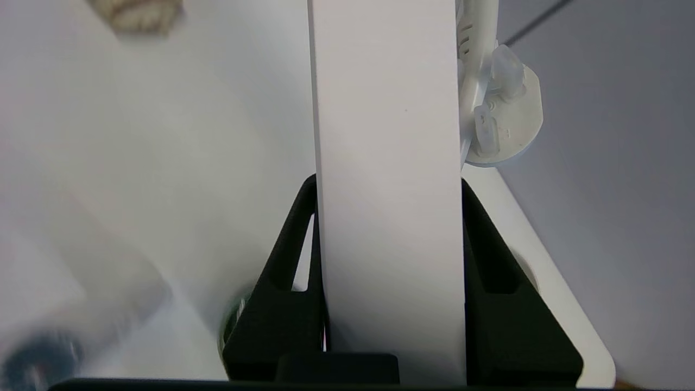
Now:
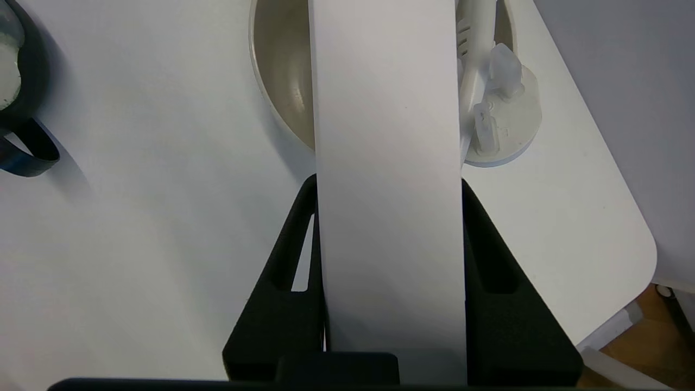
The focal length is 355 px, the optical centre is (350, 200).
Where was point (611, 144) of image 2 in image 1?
[577, 298]
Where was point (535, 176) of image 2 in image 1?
hidden
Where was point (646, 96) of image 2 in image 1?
[593, 281]
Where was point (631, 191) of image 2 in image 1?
[591, 324]
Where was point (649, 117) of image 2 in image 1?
[595, 291]
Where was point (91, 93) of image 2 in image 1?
hidden
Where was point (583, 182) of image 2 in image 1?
[563, 323]
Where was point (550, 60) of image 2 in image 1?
[537, 252]
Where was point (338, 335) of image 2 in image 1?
moved
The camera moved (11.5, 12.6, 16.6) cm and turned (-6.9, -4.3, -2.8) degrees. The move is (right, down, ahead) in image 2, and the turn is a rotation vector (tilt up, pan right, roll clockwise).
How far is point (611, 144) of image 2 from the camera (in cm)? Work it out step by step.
In image 1: (577, 298)
Lens distortion: small
Without the rotation = (577, 298) rotated by (6.9, 4.3, 2.8) degrees = (605, 269)
Parallax in y = 269 − 144 = 125 px
Pixels from centre = 269 − 200 = 69 px
Depth = (focal length × move down − pixels from centre × move ahead) / parallax = (355 × 12.6 − 69 × 16.6) / 125 = (4473 − 1145.4) / 125 = 3327.6 / 125 = 26.6 cm
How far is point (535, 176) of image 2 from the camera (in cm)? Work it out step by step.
In image 1: hidden, so can't triangulate
Depth ≈ 24.9 cm
